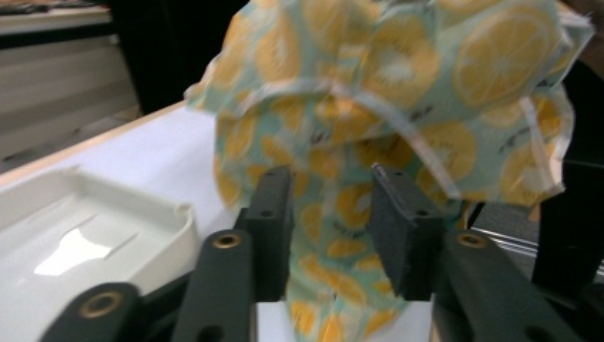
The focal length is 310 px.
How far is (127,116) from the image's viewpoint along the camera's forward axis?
208.5cm

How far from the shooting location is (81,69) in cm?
146.6

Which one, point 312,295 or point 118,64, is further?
point 118,64

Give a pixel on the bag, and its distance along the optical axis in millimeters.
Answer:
(398, 121), 162 millimeters

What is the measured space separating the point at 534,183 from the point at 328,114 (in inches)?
4.93

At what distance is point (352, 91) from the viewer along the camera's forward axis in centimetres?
15.9

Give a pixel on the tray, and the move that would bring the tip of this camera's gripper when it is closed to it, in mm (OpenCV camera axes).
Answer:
(79, 241), offset (-228, 63, 186)

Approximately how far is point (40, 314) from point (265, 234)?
0.268m

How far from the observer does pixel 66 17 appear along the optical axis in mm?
1315

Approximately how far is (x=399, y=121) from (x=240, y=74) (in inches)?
4.11

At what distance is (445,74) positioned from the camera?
0.506 ft

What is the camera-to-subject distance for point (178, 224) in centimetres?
29.3

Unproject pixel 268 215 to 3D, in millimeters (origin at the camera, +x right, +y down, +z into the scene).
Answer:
(-8, 11, 77)

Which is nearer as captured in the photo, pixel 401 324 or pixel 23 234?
pixel 401 324

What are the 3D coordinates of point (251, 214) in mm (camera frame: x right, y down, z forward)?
(-12, 11, 75)

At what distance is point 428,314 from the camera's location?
9.38 inches

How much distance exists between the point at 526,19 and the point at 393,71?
6.5 cm

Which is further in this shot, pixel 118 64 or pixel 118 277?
pixel 118 64

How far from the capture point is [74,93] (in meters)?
1.462
